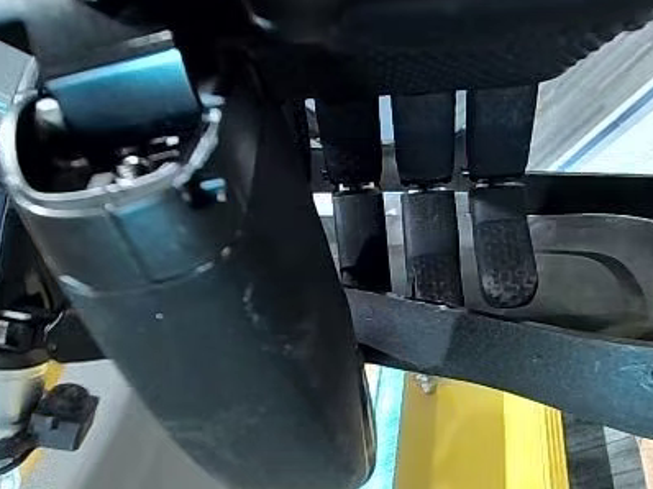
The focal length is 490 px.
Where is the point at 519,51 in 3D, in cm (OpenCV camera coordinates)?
(2.6, -2.6, 6.6)

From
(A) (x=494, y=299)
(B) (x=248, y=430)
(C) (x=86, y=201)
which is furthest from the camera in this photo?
(A) (x=494, y=299)

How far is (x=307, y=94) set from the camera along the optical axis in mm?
77

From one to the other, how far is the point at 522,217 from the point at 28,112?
0.101 m

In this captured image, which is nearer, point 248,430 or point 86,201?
point 86,201

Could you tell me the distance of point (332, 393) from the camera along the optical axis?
7.6 cm

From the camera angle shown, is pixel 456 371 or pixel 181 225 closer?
pixel 181 225

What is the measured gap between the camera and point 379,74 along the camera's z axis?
75mm

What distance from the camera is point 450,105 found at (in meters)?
0.115

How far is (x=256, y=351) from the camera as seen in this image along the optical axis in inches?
2.61

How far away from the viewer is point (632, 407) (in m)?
0.084

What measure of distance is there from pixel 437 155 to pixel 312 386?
0.240ft

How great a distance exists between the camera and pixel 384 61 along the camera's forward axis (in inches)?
2.78

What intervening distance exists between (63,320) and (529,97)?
0.260 metres

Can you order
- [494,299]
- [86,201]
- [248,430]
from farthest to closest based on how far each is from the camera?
[494,299]
[248,430]
[86,201]

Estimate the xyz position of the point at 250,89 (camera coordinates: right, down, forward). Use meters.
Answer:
(-0.009, -0.018, 0.060)

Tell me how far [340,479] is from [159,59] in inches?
2.79

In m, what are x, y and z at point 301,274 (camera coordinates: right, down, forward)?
(-0.003, 0.004, 0.068)

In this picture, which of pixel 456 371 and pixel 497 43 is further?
pixel 456 371

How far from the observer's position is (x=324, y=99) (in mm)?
80

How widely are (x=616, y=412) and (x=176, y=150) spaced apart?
0.279 ft

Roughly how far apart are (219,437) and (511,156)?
3.57 inches

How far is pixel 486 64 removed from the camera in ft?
0.234
